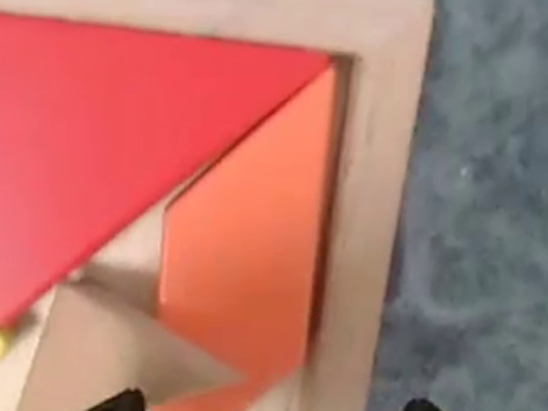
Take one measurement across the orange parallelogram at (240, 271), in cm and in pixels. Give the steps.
Real span ≈ 2.8 cm
Opposite edges: (162, 263), (319, 281)
Span in the image = √((319 - 162)² + (281 - 263)²) = 158 px
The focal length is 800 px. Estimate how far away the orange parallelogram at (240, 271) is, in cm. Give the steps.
Depth = focal length × real span / span in the image = 800 × 2.8 / 158 = 14.2 cm
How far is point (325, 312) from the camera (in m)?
0.144
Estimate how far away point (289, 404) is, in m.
0.151
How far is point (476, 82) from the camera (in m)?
0.143
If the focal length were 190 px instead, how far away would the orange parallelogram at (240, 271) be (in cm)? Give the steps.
Depth = focal length × real span / span in the image = 190 × 2.8 / 158 = 3.4 cm
